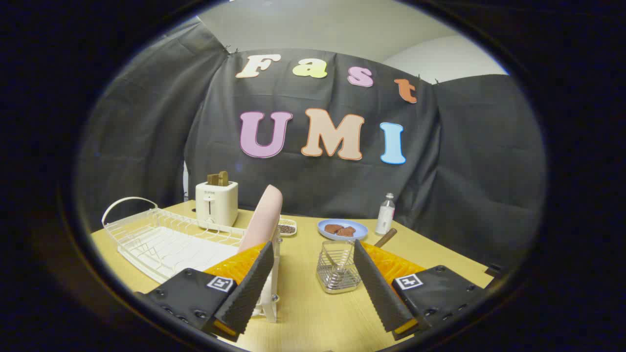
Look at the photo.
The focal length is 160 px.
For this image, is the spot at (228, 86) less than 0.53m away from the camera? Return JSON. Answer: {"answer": false}
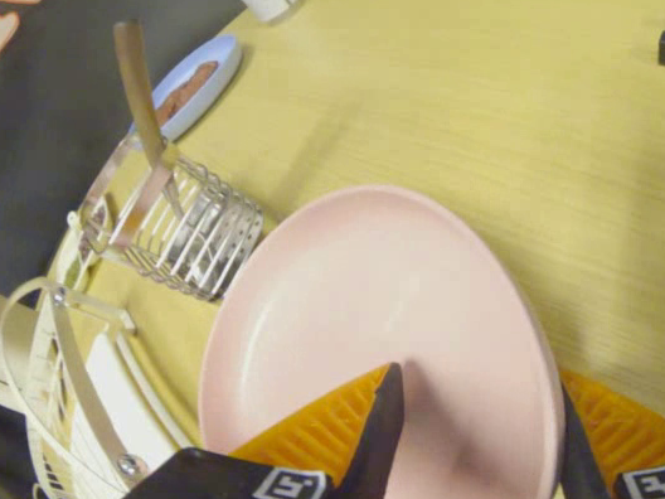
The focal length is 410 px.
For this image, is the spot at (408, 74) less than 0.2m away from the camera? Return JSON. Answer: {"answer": false}
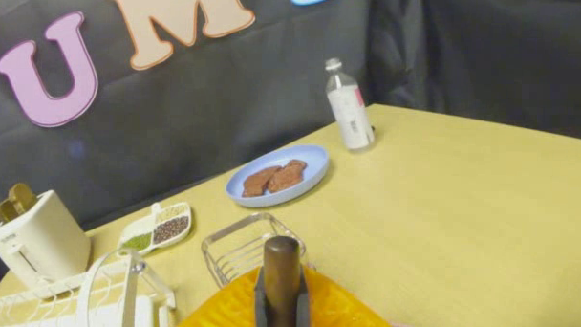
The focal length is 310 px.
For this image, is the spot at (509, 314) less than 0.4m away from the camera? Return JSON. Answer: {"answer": true}
